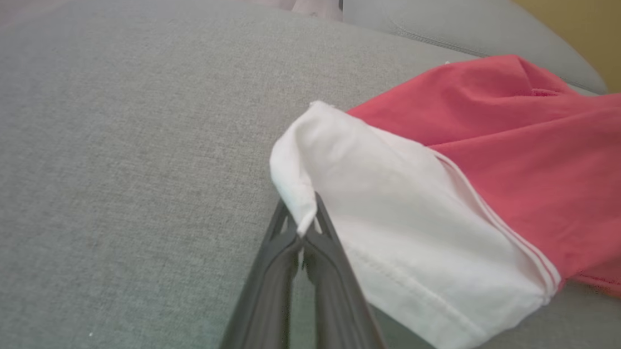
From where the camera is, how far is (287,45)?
26.6 centimetres

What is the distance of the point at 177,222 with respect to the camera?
0.133 meters

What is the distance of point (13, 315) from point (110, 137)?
98 mm

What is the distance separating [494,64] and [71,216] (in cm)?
25.5

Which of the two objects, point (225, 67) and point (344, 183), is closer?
point (344, 183)

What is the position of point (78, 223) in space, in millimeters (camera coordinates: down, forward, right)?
(23, 123, -112)

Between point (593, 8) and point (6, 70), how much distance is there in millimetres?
1191

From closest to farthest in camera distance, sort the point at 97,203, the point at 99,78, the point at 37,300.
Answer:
1. the point at 37,300
2. the point at 97,203
3. the point at 99,78

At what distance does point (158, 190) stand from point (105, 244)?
0.035 m

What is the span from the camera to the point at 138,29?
0.800 feet

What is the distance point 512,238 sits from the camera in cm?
12.7

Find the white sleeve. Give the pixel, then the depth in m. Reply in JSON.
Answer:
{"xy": [389, 214], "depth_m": 0.120}

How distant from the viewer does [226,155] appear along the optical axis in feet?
0.529

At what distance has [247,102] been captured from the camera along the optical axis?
195mm

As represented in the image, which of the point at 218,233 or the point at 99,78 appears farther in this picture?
the point at 99,78

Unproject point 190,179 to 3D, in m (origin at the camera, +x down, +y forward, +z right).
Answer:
(0.003, 0.147, -0.067)

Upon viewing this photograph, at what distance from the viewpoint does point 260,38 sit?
0.874 ft

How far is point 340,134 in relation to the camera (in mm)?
116
